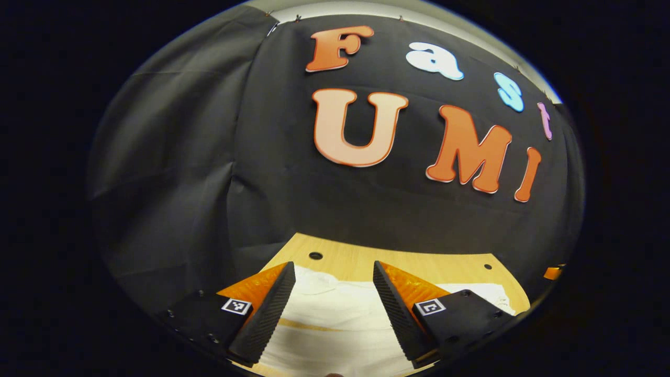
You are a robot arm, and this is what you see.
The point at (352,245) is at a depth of 71.3 centimetres.
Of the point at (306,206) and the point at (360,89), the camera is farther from the point at (306,206).
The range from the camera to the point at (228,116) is 51.1 centimetres.
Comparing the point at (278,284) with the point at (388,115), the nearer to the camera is the point at (278,284).
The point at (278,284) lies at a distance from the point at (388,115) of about 57.2 centimetres.
